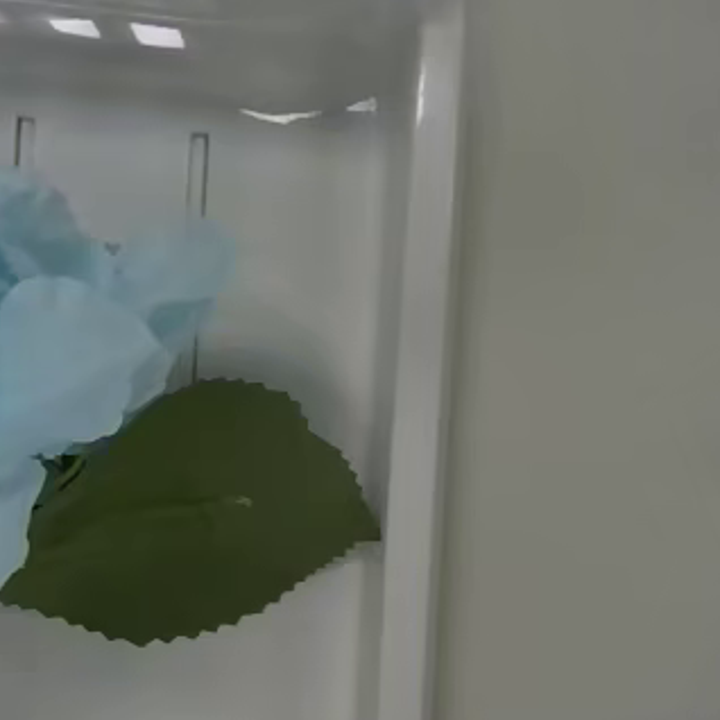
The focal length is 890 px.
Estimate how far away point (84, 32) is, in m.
0.25
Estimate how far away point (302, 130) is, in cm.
26.5
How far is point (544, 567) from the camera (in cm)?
28.3
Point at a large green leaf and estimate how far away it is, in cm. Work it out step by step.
Pixel: (220, 501)
Edge pixels: (41, 610), (318, 437)
Span in pixels = sqrt((318 - 41)^2 + (610 - 437)^2) = 327 px
Physical span: about 9.2 cm
Distance = focal length * physical span / span in pixels = 890 * 9.2 / 327 = 25.0 cm
